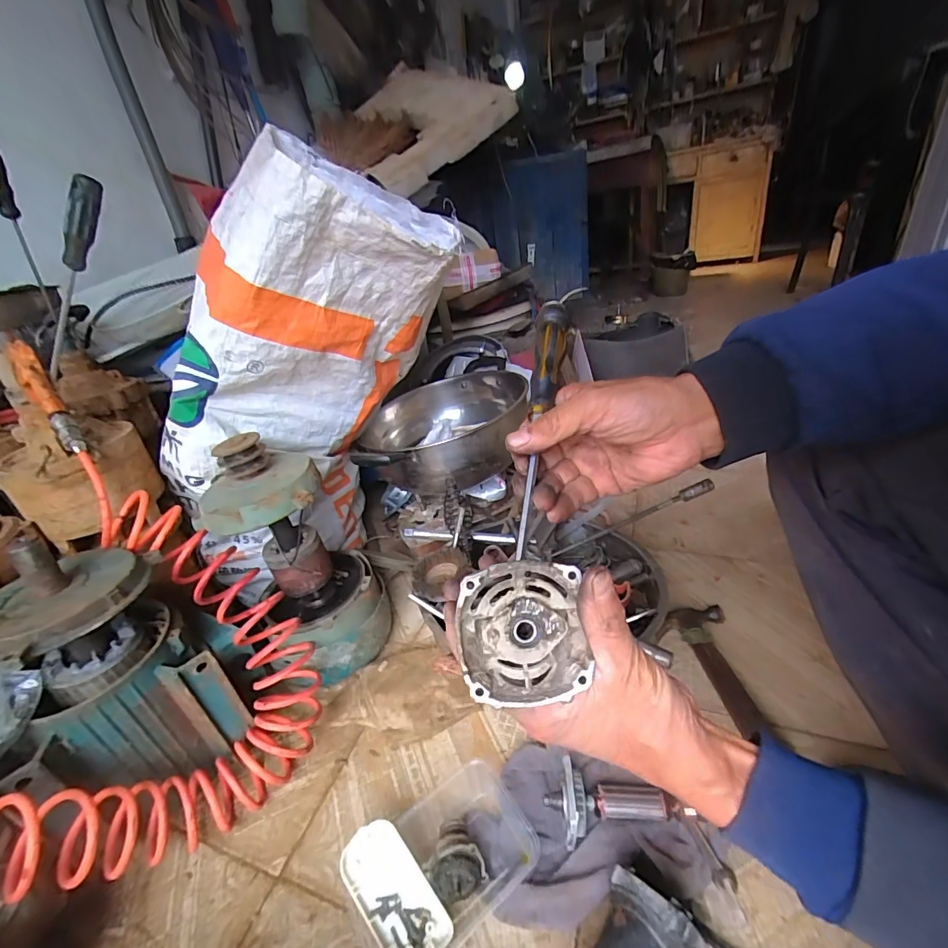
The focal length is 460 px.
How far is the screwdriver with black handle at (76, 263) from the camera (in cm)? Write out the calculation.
Opposite edges: (88, 175), (54, 381)
Real size ≈ 26.4 cm
Size in pixels = sqrt((88 - 54)^2 + (381 - 175)^2) = 209 px
Depth = focal length * real size / size in pixels = 460 * 26.4 / 209 = 58.1 cm
